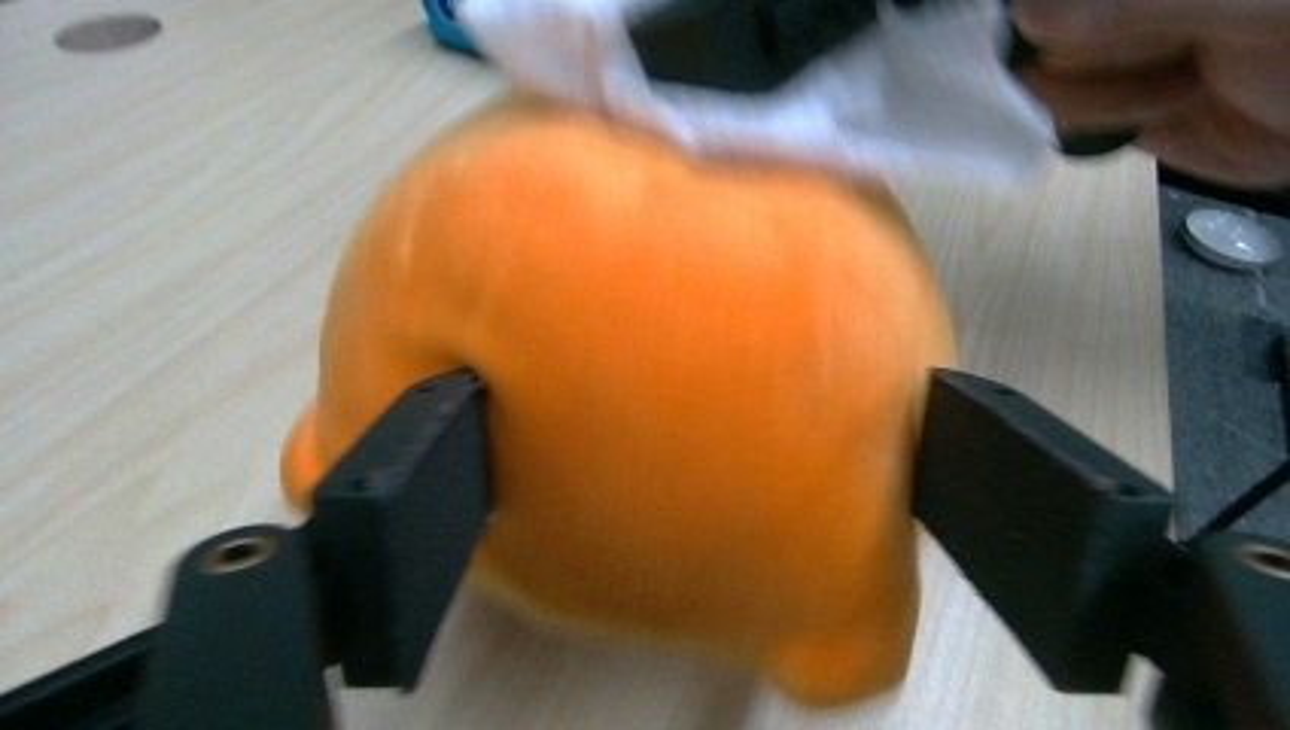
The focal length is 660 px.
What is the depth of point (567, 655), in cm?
15.3
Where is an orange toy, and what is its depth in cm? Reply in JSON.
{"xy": [640, 396], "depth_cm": 8.2}
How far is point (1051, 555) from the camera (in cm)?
7.1
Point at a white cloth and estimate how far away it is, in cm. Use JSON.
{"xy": [911, 107], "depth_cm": 11.6}
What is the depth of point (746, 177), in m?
0.105
